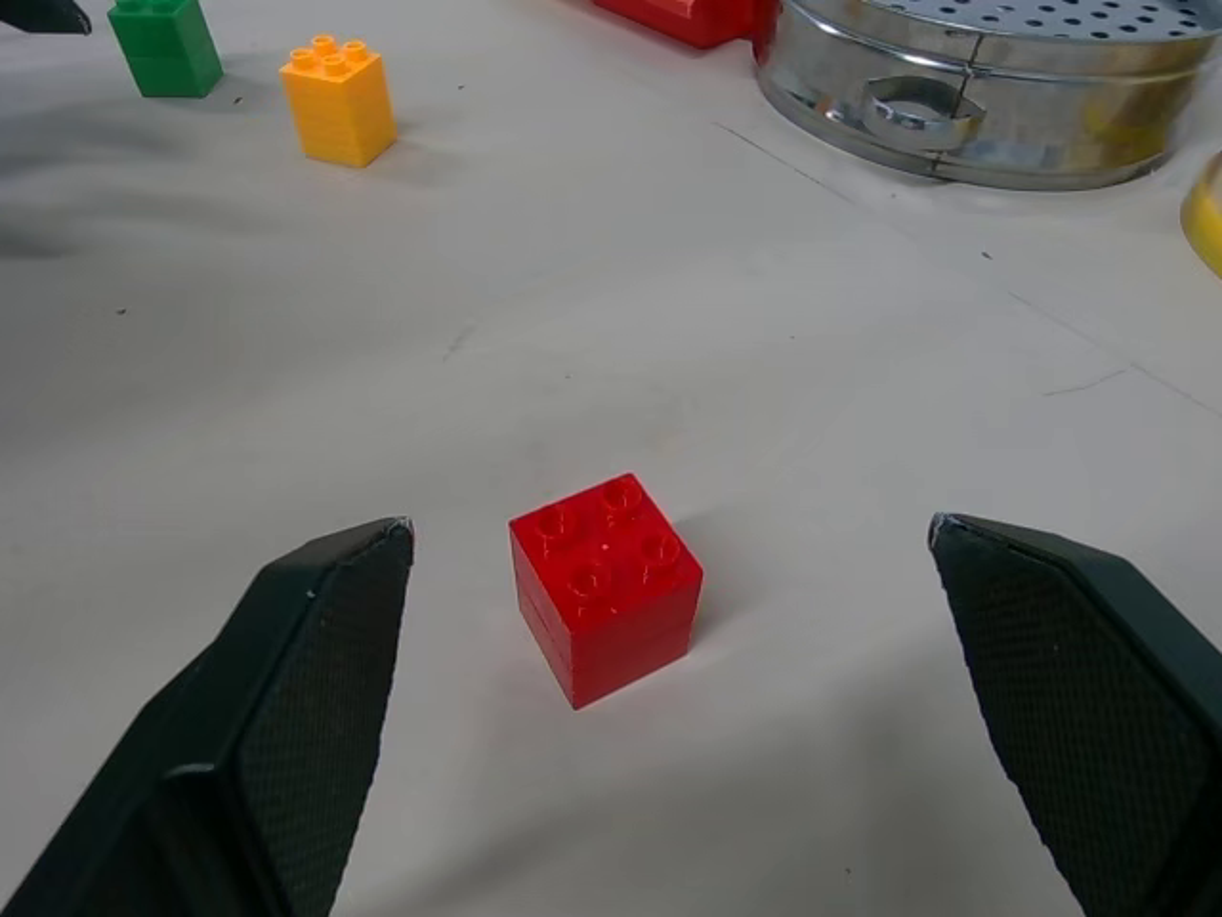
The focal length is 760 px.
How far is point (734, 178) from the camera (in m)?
0.332
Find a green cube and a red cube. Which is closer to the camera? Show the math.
Green cube: pixel (167, 46), depth ~ 34.4 cm
Red cube: pixel (602, 587), depth ~ 14.5 cm
Compare the depths: 14.5 < 34.4
Answer: red cube
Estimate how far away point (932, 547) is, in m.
0.103
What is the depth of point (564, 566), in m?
0.150
